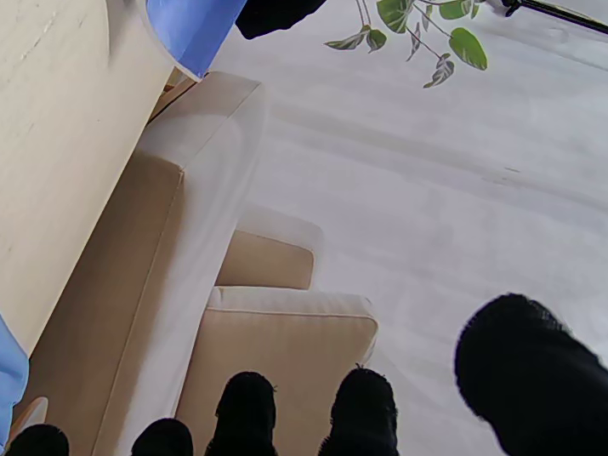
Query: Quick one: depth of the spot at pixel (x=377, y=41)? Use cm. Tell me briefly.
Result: I'd say 96.2 cm.
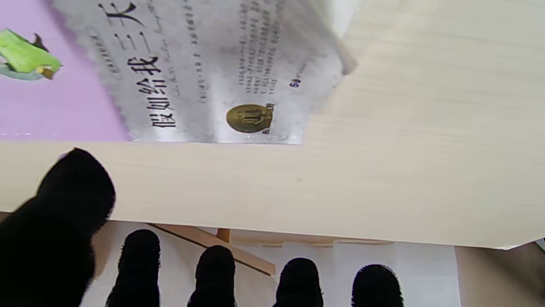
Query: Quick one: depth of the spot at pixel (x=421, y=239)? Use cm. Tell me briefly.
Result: I'd say 45.5 cm.
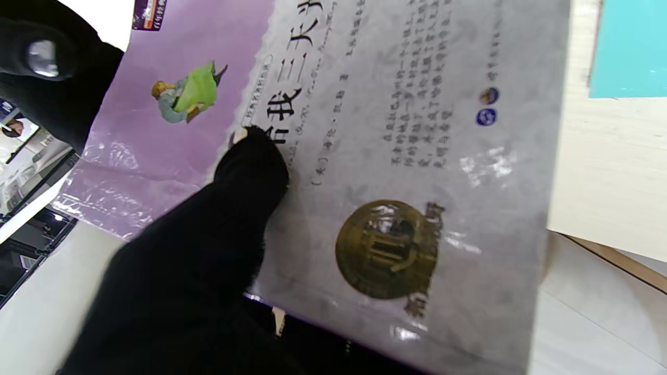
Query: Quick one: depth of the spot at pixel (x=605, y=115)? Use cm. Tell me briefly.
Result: I'd say 24.2 cm.
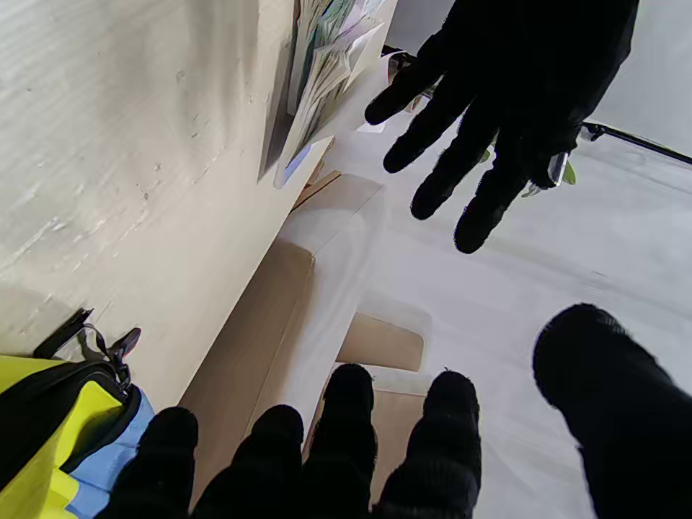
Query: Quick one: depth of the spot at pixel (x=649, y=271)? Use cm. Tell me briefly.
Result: I'd say 77.3 cm.
